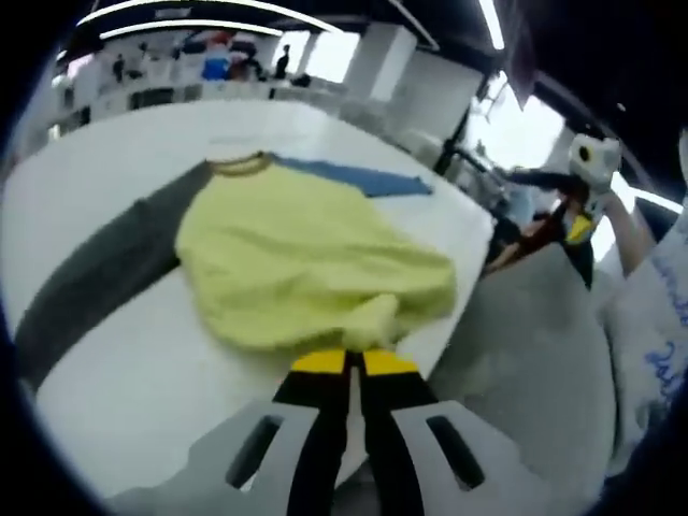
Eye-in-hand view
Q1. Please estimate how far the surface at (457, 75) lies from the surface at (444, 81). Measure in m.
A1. About 0.331m, straight-line.

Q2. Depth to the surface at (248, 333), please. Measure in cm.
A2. It's about 16.2cm away.

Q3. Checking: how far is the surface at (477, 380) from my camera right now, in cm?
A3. It's roughly 21.4cm from the lens.

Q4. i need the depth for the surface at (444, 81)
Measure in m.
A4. It's roughly 3.534m from the lens.

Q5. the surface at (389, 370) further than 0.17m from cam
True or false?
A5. False.

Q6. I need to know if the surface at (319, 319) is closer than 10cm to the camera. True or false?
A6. False.

